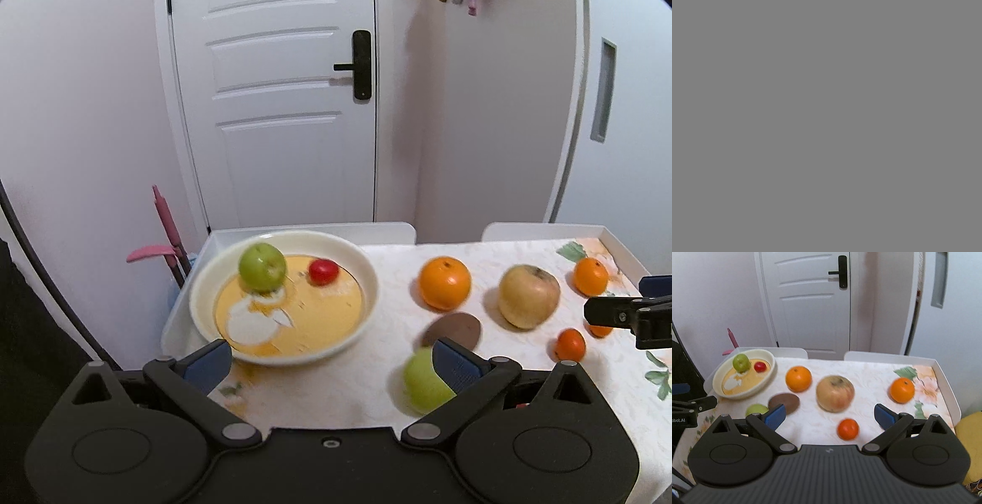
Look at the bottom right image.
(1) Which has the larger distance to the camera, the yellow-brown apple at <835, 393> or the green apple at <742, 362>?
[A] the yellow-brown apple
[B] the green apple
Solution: [B] the green apple
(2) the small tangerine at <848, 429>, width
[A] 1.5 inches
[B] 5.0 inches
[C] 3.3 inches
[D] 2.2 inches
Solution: [A] 1.5 inches
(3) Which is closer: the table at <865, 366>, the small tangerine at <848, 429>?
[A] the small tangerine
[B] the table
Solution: [A] the small tangerine
